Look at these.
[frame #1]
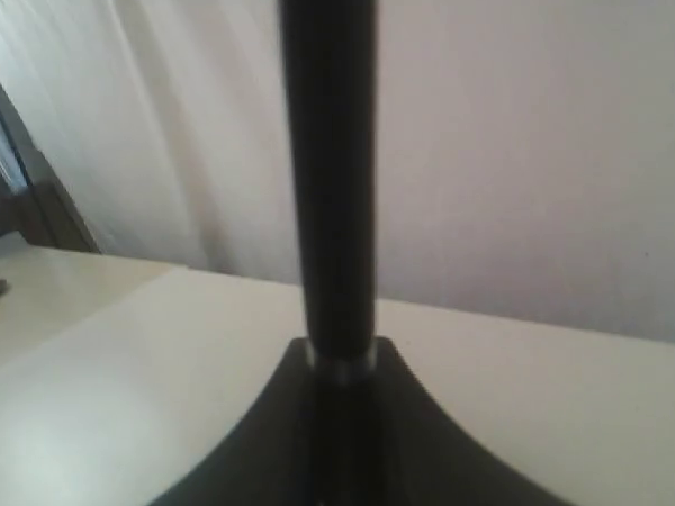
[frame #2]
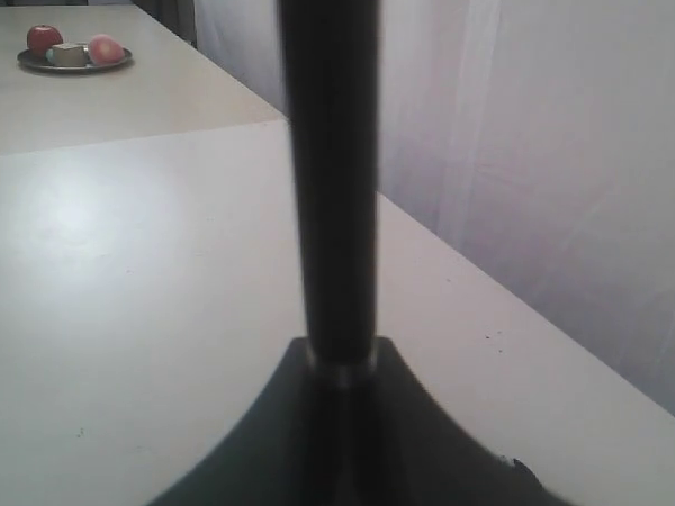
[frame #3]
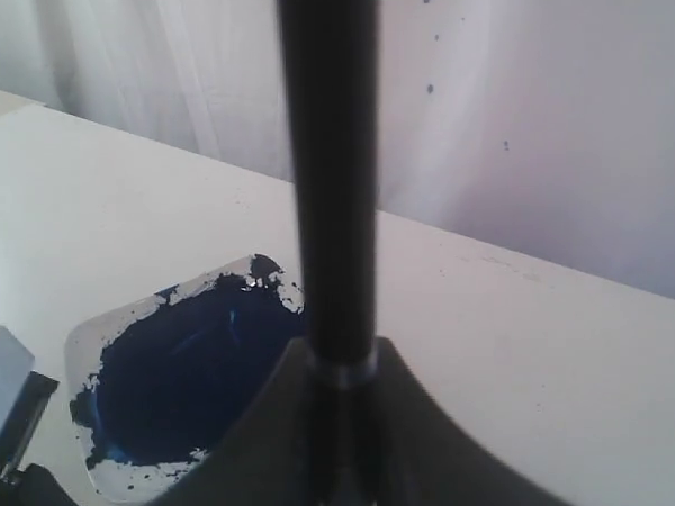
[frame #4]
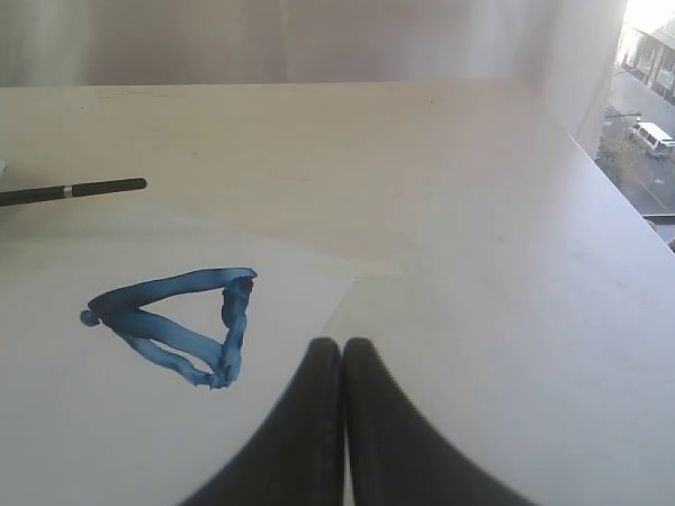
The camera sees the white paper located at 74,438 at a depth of 29.3 cm.
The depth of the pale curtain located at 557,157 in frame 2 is 65.4 cm.
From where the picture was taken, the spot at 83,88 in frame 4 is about 70.5 cm away.
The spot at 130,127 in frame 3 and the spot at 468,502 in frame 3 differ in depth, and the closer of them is the spot at 468,502 in frame 3.
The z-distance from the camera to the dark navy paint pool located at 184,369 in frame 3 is 55.6 cm.
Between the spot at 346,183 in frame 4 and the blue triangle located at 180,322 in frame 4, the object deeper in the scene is the spot at 346,183 in frame 4.
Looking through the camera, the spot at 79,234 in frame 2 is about 71.6 cm away.
